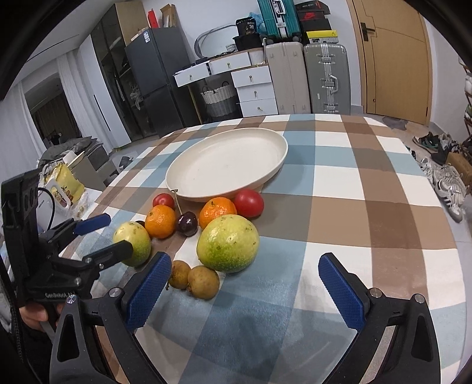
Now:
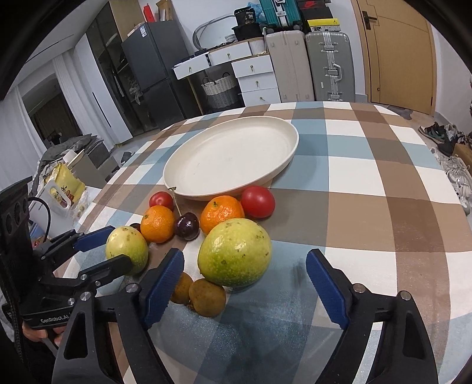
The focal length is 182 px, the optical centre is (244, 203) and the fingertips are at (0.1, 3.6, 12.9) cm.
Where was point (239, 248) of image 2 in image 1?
[231, 237]
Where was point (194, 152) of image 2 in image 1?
[194, 159]
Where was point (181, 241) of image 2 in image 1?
[181, 236]
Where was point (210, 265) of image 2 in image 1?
[207, 250]
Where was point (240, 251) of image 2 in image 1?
[232, 239]
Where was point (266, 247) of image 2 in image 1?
[254, 238]
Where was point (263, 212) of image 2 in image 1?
[253, 212]
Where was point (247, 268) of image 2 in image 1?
[237, 254]
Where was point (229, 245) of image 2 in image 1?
[223, 234]
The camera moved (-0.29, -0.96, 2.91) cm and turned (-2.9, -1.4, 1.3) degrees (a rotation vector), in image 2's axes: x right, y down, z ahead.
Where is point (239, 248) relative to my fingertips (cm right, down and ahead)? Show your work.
Match in image 1: (231, 237)
Lens distortion: small
Corrected for the turn = (231, 237) rotated by (2.9, 1.4, -1.3) degrees = (236, 228)
Shift in y = 228 - 248 = -20 px
Pixels from centre = 228 - 203 = 25 px
Depth = (focal length * move down - pixels from centre * move ahead) / shift = (182 * (-0.96) - 25 * 2.91) / (-20) = (-174.72 - 72.75) / (-20) = -247.47 / (-20) = 12.4 cm
Right of the camera = (x - centre x) * depth / focal length = (239 - 244) * 12.4 / 182 = -0.3 cm
Down from the camera = (y - centre y) * depth / focal length = (248 - 203) * 12.4 / 182 = 3.1 cm
Offset = (right, down, depth) - fingertips = (-0.3, 3.1, 12.4) - (0.1, 3.6, 12.9) = (-0.4, -0.5, -0.5) cm
Would closing now pinch that exact spot? yes
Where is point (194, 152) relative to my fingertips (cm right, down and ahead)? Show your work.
Match in image 1: (194, 159)
Lens distortion: small
Corrected for the turn = (194, 159) rotated by (2.9, 1.4, -1.3) degrees = (197, 151)
Shift in x = 197 - 194 = 3 px, too small to triangulate
Estimated depth: about 31.2 cm
Right of the camera: about -9.2 cm
Down from the camera: about -9.3 cm
Offset = (right, down, depth) - fingertips = (-9.2, -9.3, 31.2) - (0.1, 3.6, 12.9) = (-9.3, -12.9, 18.3) cm
Would closing now pinch that exact spot? no
